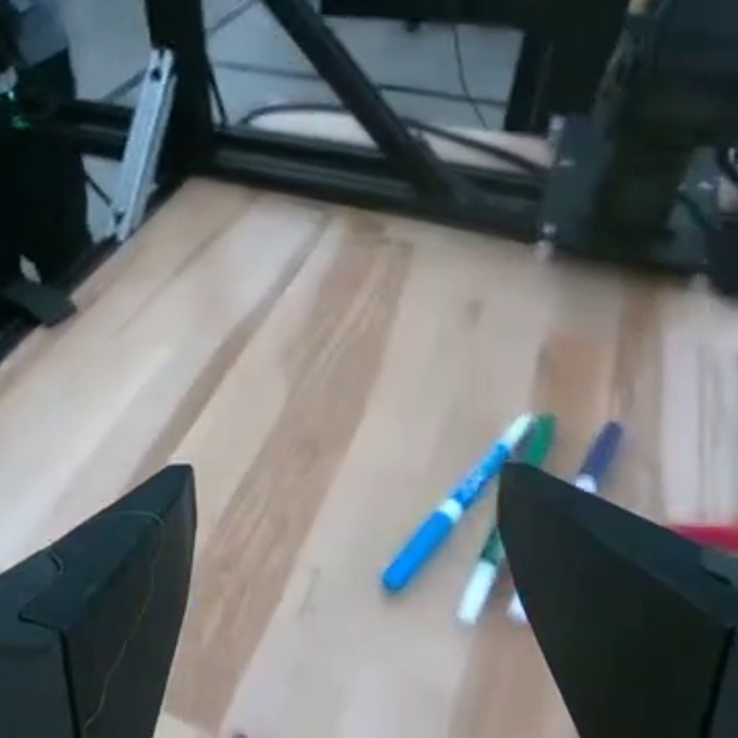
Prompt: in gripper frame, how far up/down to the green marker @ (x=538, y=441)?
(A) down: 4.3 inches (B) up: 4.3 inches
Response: A

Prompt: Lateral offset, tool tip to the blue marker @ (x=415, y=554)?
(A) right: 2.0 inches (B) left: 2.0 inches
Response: A

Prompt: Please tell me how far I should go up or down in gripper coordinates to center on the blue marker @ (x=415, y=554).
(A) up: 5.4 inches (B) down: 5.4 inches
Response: B

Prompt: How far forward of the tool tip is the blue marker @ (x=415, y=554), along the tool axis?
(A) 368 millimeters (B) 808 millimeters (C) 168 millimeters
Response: C

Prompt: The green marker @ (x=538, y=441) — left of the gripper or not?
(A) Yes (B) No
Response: B

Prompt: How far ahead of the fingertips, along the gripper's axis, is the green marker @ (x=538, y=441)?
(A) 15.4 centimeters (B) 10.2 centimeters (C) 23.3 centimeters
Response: C

